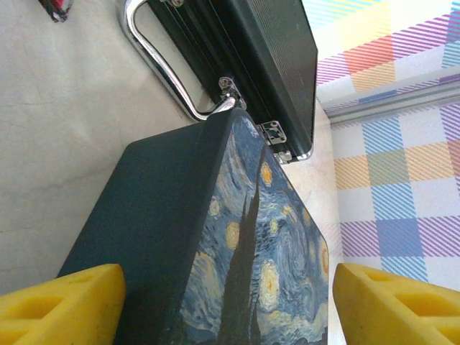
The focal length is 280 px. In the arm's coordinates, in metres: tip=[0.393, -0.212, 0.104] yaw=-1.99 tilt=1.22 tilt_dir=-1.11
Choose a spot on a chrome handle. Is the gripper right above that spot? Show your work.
Chrome handle: pixel (162, 67)
Going straight down, the gripper lands at: (211, 280)
Offset right in the picture: about 0.025 m (as if seen from straight overhead; perspective puts the point's pixel left of the landing spot)
Offset up in the picture: about 0.135 m
Picture right, in the arm's axes = (cos(yaw), sin(yaw)) = (cos(-1.99), sin(-1.99)) = (-0.407, -0.913)
Picture up, in the arm's axes = (-sin(yaw), cos(yaw)) = (0.913, -0.407)
Move = offset right * picture right + offset up * picture up = 0.025 * (-0.407, -0.913) + 0.135 * (0.913, -0.407) = (0.113, -0.078) m
Target = tip + move = (0.393, -0.212) + (0.113, -0.078) = (0.506, -0.290) m
Distance to move = sqrt(0.113^2 + (-0.078)^2) = 0.137 m
Lined up (within 0.02 m)? 0.137 >= 0.02, so no
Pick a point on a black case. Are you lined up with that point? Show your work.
Black case: pixel (251, 65)
Going straight down, the gripper lands at: (211, 280)
Offset right in the picture: about 0.068 m
Offset up in the picture: about 0.149 m
Picture right, in the arm's axes = (cos(yaw), sin(yaw)) = (cos(-1.99), sin(-1.99)) = (-0.407, -0.913)
Picture up, in the arm's axes = (-sin(yaw), cos(yaw)) = (0.913, -0.407)
Move = offset right * picture right + offset up * picture up = 0.068 * (-0.407, -0.913) + 0.149 * (0.913, -0.407) = (0.108, -0.123) m
Target = tip + move = (0.393, -0.212) + (0.108, -0.123) = (0.501, -0.335) m
Distance to move = sqrt(0.108^2 + (-0.123)^2) = 0.164 m
Lined up (within 0.02 m)? 0.164 >= 0.02, so no
